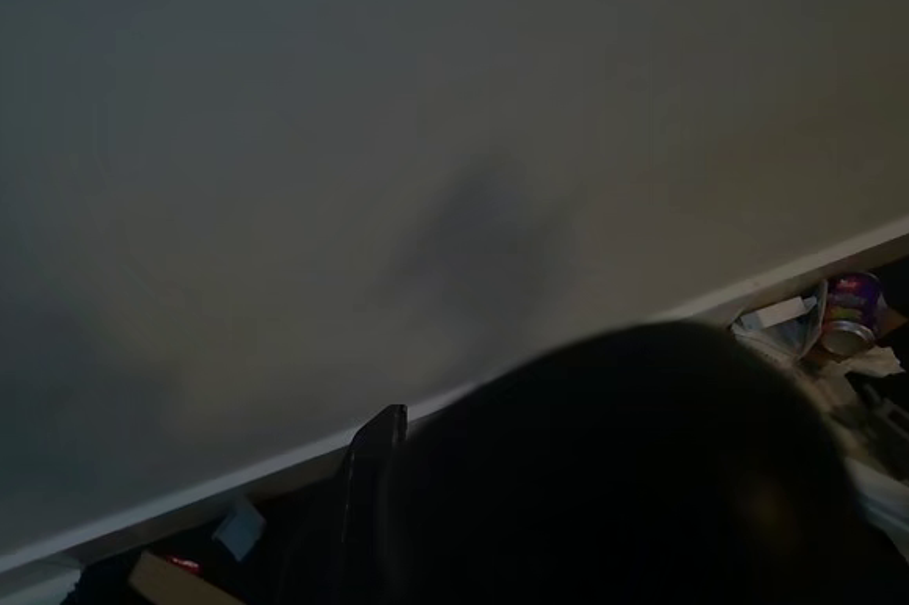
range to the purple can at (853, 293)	72 cm.
